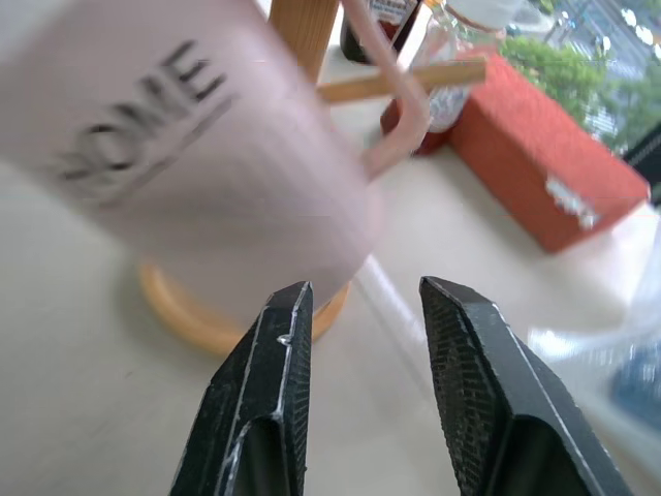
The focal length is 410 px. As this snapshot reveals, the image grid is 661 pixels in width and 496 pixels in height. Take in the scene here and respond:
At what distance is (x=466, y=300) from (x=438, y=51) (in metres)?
0.26

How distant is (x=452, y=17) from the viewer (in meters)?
0.26

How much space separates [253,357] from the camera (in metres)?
0.07

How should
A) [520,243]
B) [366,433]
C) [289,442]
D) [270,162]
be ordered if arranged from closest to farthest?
[289,442], [270,162], [366,433], [520,243]

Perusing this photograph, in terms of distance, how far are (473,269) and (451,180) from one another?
3.41 inches

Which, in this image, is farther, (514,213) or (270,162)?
(514,213)

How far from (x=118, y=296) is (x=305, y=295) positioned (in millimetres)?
141

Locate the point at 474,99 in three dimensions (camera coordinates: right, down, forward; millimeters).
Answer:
(115, -114, 312)

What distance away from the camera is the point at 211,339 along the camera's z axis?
0.624 ft

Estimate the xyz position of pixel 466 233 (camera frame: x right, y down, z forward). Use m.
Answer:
(0.100, -0.010, 0.288)

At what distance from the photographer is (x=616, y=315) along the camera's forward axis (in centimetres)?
28.0

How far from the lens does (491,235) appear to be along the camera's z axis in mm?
294

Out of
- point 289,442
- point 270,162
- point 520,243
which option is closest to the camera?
point 289,442

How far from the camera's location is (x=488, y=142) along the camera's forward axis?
31.5cm

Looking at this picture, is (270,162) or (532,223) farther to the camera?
(532,223)

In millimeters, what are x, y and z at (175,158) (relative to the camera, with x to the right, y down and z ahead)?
(-39, -23, 105)

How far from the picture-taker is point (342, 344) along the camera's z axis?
0.21 meters

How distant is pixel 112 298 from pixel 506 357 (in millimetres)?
180

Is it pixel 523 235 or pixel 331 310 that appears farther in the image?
pixel 523 235

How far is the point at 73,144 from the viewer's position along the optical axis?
0.323 ft

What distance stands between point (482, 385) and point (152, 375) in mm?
156

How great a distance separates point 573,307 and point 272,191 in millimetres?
249

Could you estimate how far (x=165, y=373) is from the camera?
179mm
